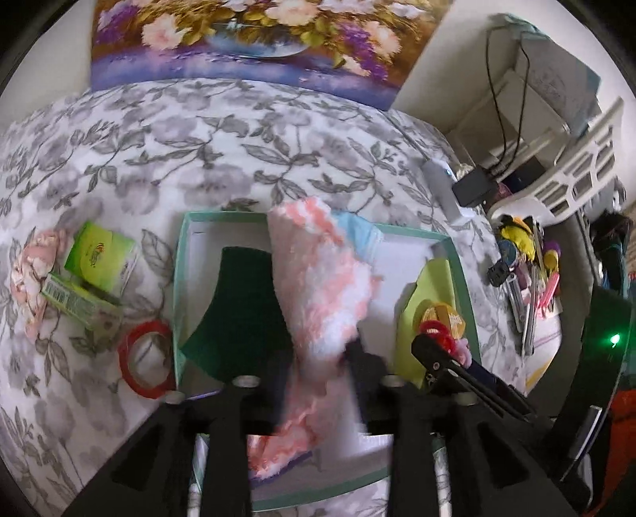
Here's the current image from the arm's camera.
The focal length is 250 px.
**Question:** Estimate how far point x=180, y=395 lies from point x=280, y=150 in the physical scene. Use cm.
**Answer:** Approx. 27.1 centimetres.

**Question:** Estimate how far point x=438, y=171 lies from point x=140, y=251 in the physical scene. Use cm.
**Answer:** Approx. 41.3 centimetres.

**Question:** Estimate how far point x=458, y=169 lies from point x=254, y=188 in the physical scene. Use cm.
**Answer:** Approx. 38.3 centimetres.

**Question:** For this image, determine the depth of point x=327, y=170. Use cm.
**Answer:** Approx. 27.7 centimetres.

